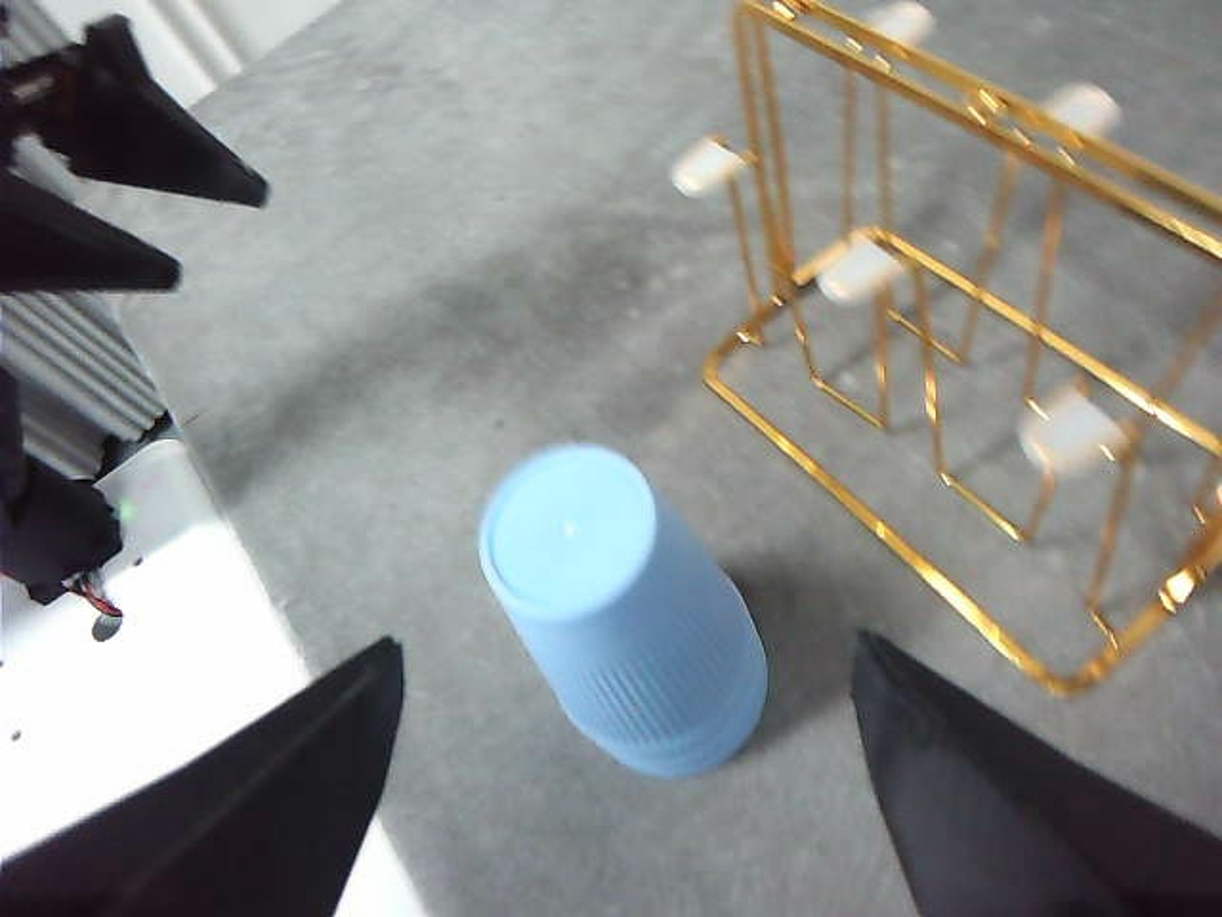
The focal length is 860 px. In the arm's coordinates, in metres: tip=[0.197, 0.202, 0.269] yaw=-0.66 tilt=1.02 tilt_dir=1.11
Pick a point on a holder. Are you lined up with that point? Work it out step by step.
Holder: at (955, 287)
Spot straight below the gripper: (829, 913)
Error right in the picture ≈ 0.101 m
Error up in the picture ≈ 0.280 m
Picture right, in the arm's axes = (cos(yaw), sin(yaw)) = (cos(-0.66), sin(-0.66)) = (0.790, -0.613)
Picture up, in the arm's axes = (-sin(yaw), cos(yaw)) = (0.613, 0.790)
Move = error right × picture right + error up × picture up = 0.101 × (0.790, -0.613) + 0.280 × (0.613, 0.790) = (0.251, 0.159) m
Target = tip + move = (0.197, 0.202) + (0.251, 0.159) = (0.448, 0.361) m
Length of the move = √(0.251² + 0.159²) = 0.297 m
Lined up (within 0.02 m)? 0.297 ≥ 0.02, so no
